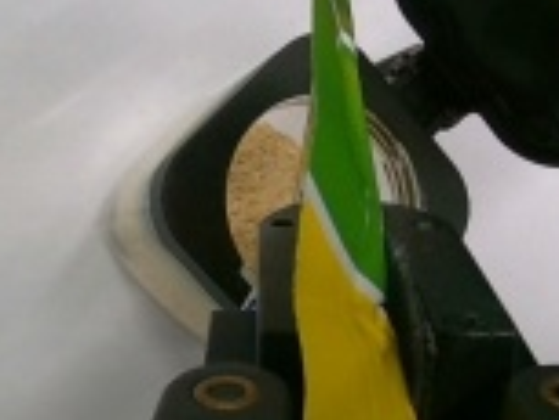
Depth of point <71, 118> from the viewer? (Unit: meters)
0.265 metres.
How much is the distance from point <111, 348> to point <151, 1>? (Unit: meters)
0.121 metres.
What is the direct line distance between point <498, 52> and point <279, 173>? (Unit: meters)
0.064 metres.
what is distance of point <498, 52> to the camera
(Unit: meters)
0.203 metres.
